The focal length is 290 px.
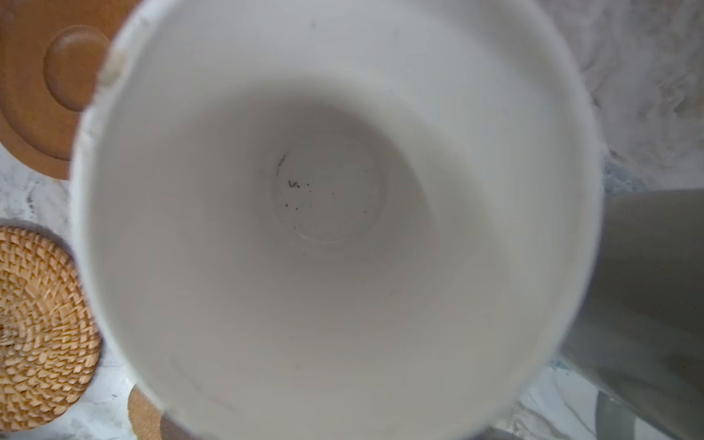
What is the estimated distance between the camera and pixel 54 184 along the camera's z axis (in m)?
0.147

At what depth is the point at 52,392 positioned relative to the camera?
5.79 inches

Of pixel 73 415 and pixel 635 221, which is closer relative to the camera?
pixel 635 221

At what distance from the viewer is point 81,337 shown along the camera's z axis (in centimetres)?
14.7

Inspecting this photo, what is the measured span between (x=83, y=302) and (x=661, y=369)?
238mm

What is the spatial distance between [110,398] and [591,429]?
0.879ft

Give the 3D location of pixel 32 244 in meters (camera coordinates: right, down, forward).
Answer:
(-0.174, 0.012, 0.142)

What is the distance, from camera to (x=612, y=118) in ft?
0.550

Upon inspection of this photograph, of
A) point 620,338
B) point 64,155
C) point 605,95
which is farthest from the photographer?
point 605,95

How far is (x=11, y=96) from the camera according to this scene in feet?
0.440

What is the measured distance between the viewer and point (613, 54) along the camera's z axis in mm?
166

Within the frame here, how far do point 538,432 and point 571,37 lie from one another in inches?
7.80

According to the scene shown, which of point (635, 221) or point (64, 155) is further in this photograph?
point (64, 155)

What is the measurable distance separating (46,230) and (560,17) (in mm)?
298

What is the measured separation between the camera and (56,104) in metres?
0.137

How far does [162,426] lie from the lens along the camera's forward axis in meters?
0.151

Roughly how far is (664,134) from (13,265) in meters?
0.355

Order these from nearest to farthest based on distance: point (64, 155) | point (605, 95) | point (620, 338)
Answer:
point (620, 338) < point (64, 155) < point (605, 95)

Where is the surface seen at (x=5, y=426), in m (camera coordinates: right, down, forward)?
(-0.194, 0.108, 0.146)

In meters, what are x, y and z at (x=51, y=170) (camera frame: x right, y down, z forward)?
(-0.156, -0.024, 0.136)

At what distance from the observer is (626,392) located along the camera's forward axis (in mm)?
110

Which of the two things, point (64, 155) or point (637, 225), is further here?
point (64, 155)

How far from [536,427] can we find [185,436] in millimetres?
191
